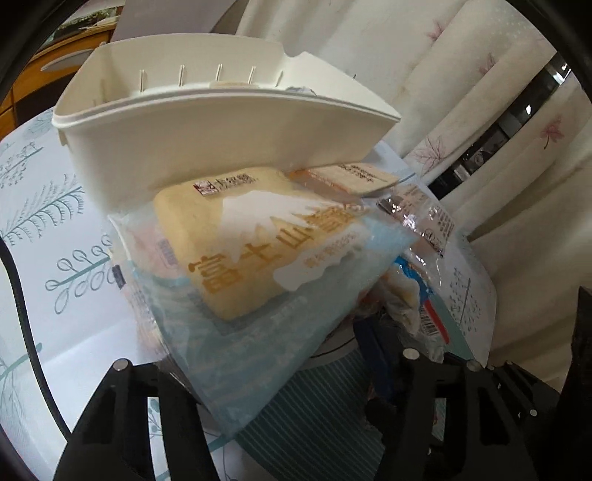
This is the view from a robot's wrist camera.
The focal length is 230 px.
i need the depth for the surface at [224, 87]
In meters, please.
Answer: It's roughly 0.090 m from the lens.
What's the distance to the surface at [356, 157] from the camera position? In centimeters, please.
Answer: 24.7 cm, roughly.
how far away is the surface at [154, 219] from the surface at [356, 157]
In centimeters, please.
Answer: It's about 22.6 cm.
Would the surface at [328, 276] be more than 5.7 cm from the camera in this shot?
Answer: Yes
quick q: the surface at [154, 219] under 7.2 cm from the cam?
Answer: No
